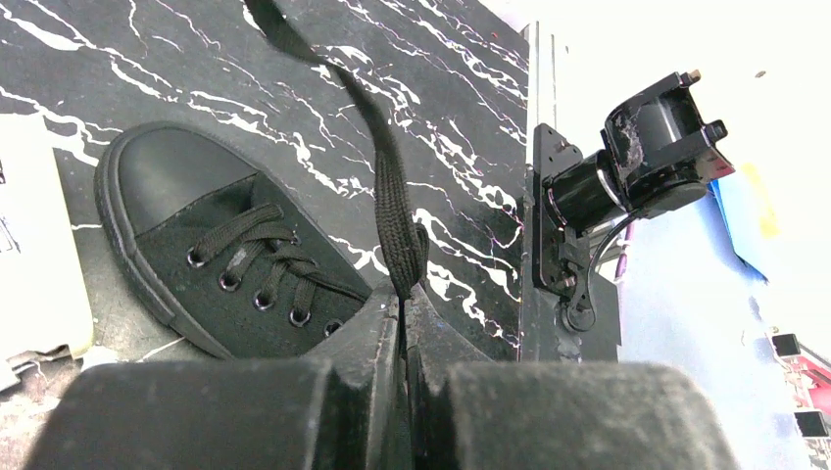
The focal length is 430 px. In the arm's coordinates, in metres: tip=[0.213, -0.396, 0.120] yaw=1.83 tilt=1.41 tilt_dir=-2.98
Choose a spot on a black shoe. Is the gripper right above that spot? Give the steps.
Black shoe: at (229, 259)
Where the gripper would land: (295, 351)
Offset right in the image ≈ -0.049 m
Offset up in the image ≈ 0.020 m
Image right, in the arm's axes = (cos(yaw), sin(yaw)) = (cos(1.83), sin(1.83)) = (-0.256, 0.967)
Image up, in the arm's axes = (-sin(yaw), cos(yaw)) = (-0.967, -0.256)
Move = offset right · image right + offset up · image up = -0.049 · (-0.256, 0.967) + 0.020 · (-0.967, -0.256) = (-0.007, -0.053) m
Target = tip + move = (0.213, -0.396) + (-0.007, -0.053) = (0.206, -0.449) m
Distance to move = √((-0.007)² + (-0.053)²) = 0.053 m
Lined up (within 0.02 m)? 0.053 ≥ 0.02, so no
